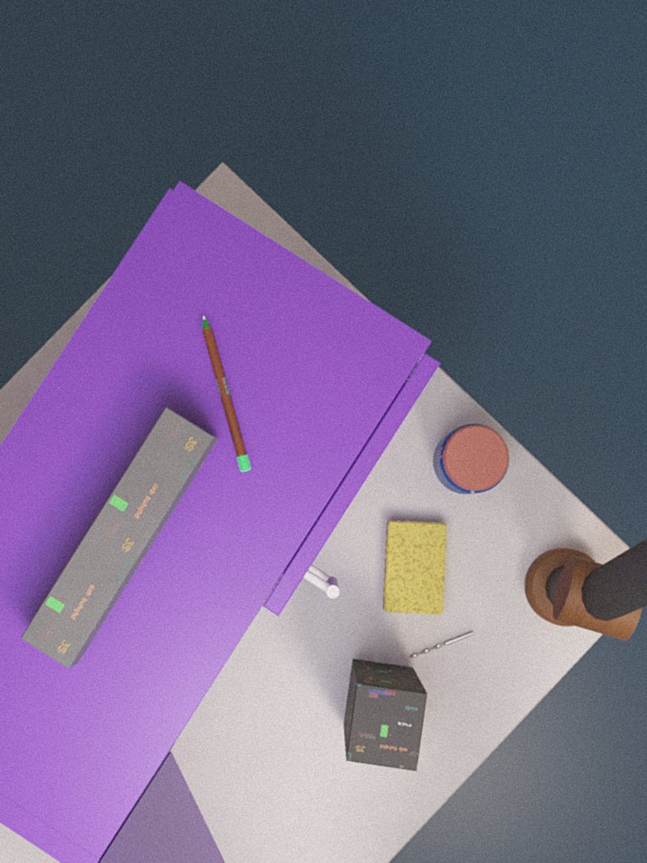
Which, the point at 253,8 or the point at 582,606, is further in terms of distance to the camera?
the point at 253,8

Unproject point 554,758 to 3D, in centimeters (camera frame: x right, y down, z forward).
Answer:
(41.3, 58.3, 226.3)

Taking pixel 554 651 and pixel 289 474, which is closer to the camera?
pixel 289 474

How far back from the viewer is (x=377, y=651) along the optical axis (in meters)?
1.390

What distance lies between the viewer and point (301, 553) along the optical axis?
0.936 metres

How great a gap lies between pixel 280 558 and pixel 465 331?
143.2 cm

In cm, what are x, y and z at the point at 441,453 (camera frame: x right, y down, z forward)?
(12.3, 2.3, 131.3)

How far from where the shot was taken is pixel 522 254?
7.609 ft

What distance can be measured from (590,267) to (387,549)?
3.670 feet

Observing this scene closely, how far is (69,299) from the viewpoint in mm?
2316

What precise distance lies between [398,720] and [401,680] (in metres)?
0.074

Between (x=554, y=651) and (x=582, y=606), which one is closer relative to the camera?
(x=582, y=606)

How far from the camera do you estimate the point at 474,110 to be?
233.6 centimetres

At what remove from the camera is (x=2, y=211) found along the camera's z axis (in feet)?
7.633

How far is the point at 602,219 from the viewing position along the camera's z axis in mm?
2323

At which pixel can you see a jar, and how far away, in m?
(471, 459), 1.294 m

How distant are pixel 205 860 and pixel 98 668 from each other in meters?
0.441

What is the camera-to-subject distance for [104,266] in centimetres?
232.0
